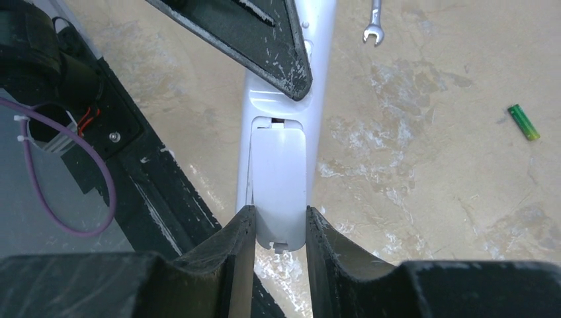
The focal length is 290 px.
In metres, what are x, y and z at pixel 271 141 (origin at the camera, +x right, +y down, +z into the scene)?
(-0.007, -0.011, 0.144)

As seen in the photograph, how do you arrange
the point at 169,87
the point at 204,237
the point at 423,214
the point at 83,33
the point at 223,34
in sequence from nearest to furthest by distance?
the point at 223,34
the point at 423,214
the point at 204,237
the point at 169,87
the point at 83,33

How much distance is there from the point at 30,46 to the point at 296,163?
0.996 ft

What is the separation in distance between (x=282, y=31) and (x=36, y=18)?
30.5cm

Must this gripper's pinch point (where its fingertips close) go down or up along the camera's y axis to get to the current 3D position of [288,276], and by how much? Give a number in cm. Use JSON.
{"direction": "down", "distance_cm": 10.6}

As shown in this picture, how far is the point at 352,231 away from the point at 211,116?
0.734 ft

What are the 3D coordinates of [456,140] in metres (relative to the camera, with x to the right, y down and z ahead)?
(0.195, -0.025, 0.326)

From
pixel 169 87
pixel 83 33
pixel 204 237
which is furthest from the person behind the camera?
pixel 83 33

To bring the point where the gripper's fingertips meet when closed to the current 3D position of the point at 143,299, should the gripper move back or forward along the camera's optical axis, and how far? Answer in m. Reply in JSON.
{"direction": "back", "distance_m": 0.115}

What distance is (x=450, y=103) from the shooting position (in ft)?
1.089

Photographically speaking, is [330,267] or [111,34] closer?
[330,267]

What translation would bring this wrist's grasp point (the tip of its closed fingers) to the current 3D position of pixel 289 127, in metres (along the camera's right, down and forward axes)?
(0.004, -0.044, -0.001)

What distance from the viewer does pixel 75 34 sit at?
39.8 cm

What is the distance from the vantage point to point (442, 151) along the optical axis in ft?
1.073

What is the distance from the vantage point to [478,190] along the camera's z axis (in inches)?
12.50

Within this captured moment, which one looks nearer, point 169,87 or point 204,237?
point 204,237

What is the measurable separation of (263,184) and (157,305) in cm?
10.8

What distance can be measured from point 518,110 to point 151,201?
447mm

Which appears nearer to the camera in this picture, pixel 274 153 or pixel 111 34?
pixel 274 153

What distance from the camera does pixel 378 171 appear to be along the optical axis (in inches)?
13.14

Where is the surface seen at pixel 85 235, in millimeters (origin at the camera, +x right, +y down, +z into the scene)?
(-259, 94, 367)

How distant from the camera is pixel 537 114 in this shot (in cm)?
31.9

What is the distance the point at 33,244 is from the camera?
1.243 feet

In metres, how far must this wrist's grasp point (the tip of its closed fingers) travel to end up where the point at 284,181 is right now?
0.018

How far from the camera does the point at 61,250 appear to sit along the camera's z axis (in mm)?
373

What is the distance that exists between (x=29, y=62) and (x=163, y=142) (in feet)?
0.489

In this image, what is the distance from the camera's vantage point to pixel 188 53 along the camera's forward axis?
38.2 centimetres
